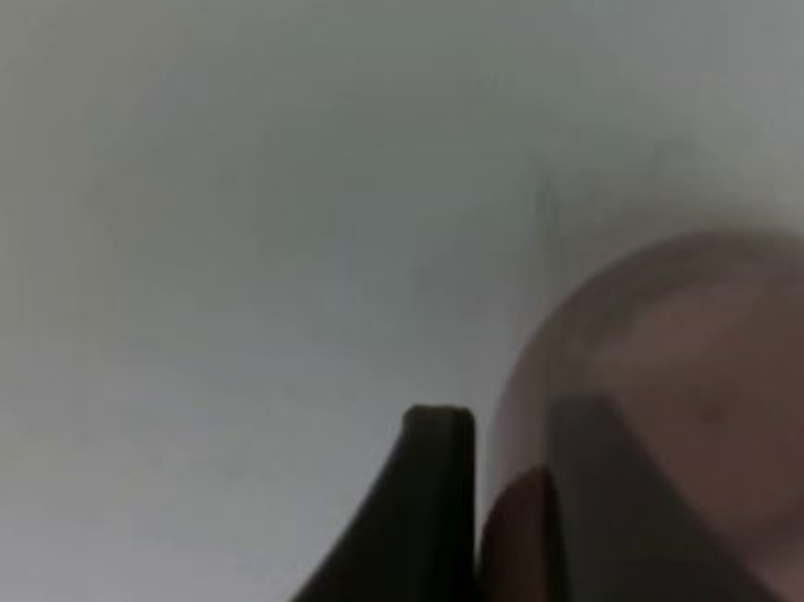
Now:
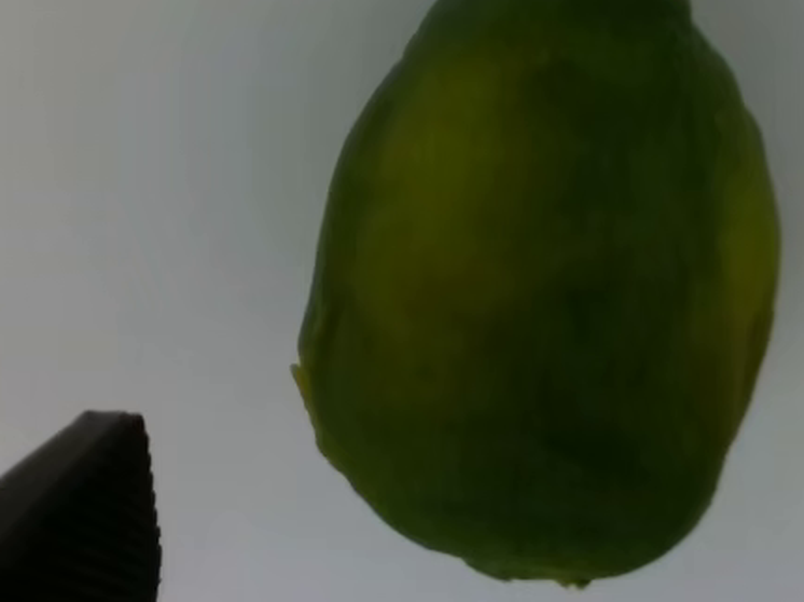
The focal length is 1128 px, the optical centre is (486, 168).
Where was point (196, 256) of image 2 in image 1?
out of view
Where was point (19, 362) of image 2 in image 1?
out of view
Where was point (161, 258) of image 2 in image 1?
out of view
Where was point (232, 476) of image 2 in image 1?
out of view
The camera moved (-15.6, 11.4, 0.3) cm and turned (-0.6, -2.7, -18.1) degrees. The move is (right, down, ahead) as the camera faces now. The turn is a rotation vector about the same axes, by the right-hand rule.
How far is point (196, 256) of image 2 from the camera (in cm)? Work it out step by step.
Match in image 1: out of view, so can't triangulate
Estimated depth ≈ 18.9 cm
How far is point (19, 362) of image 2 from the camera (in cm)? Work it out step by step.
Match in image 1: out of view, so can't triangulate
Estimated depth ≈ 19.6 cm
